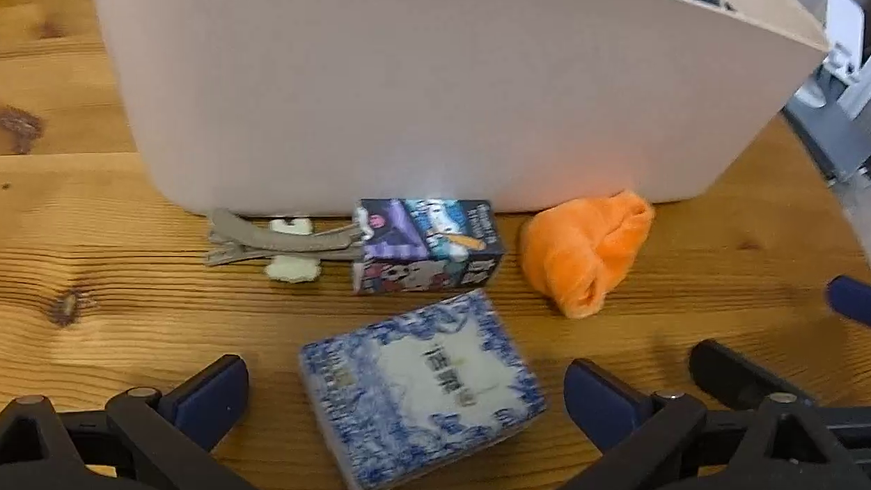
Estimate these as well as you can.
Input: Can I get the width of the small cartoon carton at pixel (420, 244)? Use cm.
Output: about 3.2cm
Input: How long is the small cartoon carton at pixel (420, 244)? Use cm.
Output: about 4.8cm
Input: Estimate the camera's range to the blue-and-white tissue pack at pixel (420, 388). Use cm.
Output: about 14.3cm
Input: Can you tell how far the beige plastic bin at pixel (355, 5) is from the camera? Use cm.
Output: about 11.0cm
